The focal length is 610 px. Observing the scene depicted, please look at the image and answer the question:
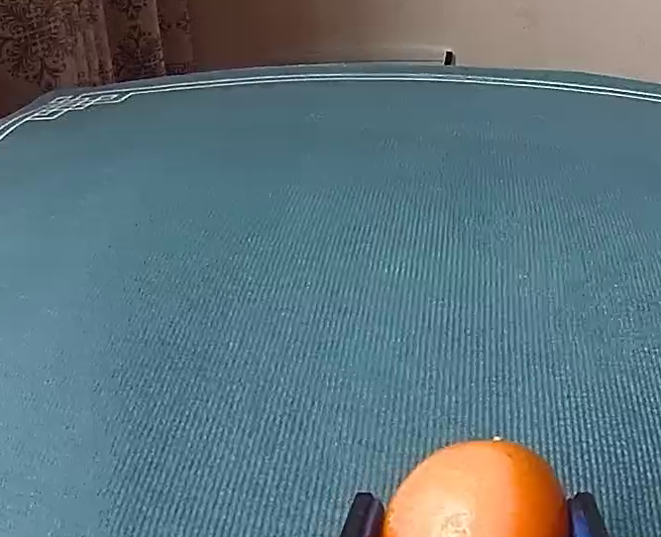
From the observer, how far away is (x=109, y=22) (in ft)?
3.05

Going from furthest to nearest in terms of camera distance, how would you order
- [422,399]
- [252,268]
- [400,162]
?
[400,162], [252,268], [422,399]

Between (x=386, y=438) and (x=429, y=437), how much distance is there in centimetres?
1.4

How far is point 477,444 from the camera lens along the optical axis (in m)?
0.11

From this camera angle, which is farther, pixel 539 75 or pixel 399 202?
pixel 539 75

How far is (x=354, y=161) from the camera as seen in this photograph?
0.33 meters

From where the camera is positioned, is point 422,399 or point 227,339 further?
point 227,339

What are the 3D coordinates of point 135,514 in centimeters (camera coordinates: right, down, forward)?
(-6.3, 7.2, 17.1)

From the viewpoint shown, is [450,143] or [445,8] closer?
[450,143]

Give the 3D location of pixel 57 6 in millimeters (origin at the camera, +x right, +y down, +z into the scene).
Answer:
(-334, -312, 625)

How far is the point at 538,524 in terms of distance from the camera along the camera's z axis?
3.76 inches

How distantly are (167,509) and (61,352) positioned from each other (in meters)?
0.09

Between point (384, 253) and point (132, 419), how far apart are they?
0.413 ft

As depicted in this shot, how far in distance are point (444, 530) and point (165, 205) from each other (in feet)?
0.81

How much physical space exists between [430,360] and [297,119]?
0.22 meters

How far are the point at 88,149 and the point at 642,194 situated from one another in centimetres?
33.7

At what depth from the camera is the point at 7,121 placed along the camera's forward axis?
17.35 inches

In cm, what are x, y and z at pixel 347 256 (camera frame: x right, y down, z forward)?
(0.7, -0.5, 26.3)

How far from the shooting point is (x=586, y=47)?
4.205 ft

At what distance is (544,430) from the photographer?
183 mm

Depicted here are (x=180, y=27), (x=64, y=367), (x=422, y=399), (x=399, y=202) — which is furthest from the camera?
(x=180, y=27)

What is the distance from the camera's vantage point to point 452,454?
110 mm

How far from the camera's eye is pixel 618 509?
156 millimetres
